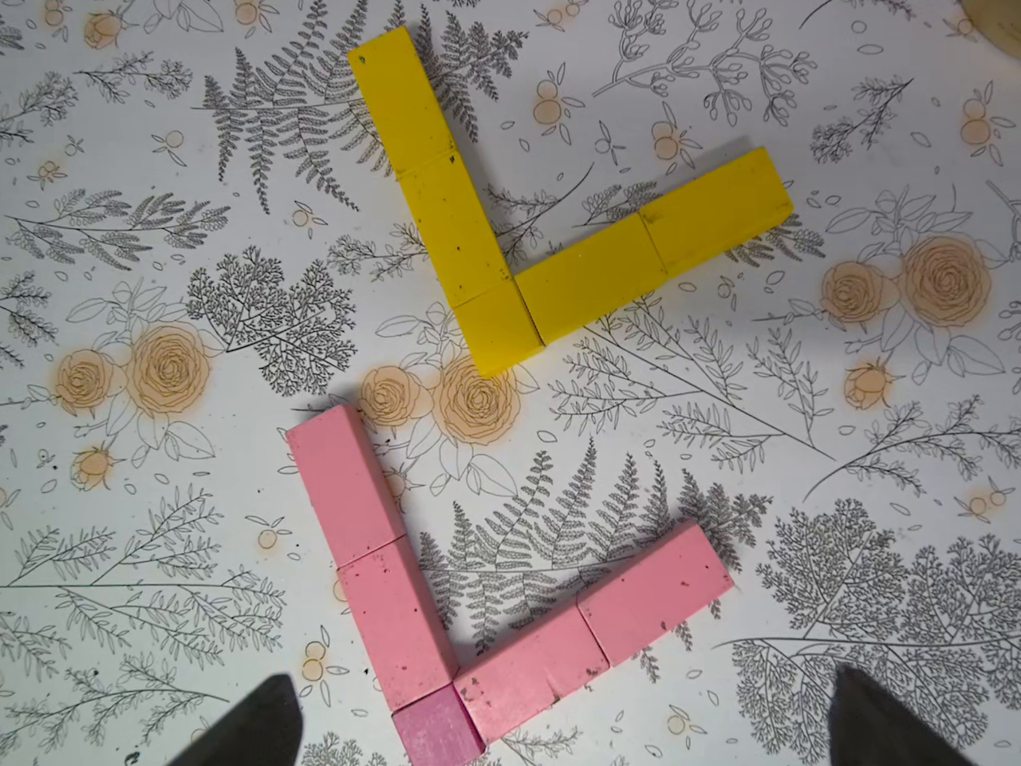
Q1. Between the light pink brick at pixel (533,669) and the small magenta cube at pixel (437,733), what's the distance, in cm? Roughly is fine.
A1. approx 5 centimetres

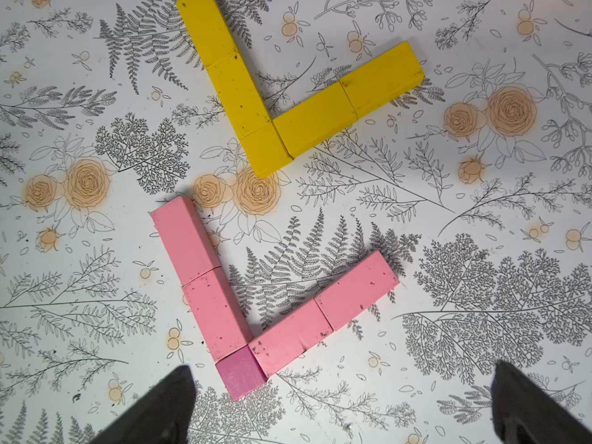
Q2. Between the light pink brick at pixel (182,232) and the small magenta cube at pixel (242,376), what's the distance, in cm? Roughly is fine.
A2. approx 11 centimetres

